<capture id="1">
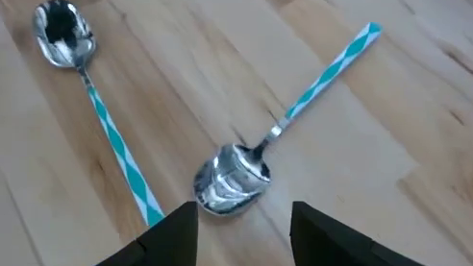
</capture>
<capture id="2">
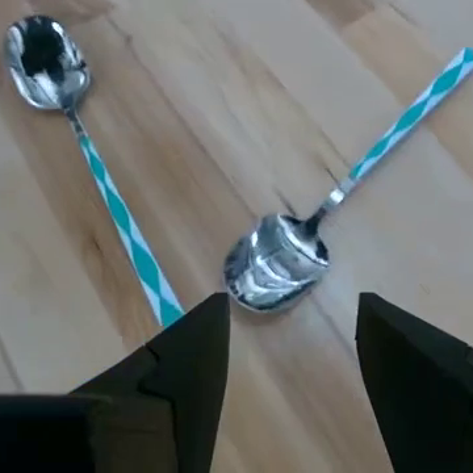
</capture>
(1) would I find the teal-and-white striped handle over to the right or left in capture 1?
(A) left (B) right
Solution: B
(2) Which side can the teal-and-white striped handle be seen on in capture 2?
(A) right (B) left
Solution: A
